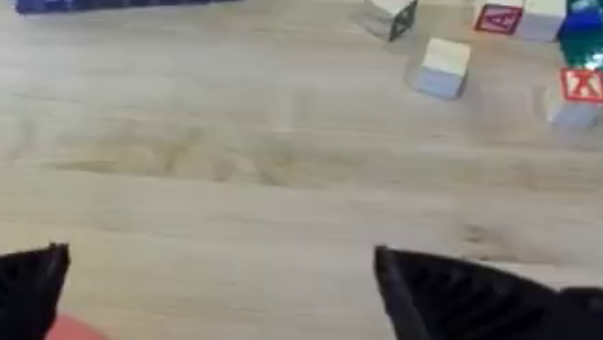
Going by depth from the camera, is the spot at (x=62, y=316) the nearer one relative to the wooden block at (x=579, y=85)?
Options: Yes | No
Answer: Yes
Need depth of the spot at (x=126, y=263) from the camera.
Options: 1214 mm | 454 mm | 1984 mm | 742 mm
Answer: 454 mm
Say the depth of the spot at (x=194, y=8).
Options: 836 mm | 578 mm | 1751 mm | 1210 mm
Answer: 578 mm
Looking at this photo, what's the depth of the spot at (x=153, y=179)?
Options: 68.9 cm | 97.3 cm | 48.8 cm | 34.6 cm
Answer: 48.8 cm
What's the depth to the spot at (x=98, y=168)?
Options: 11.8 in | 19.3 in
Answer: 19.3 in
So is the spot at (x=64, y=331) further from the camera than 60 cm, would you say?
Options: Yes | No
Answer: No
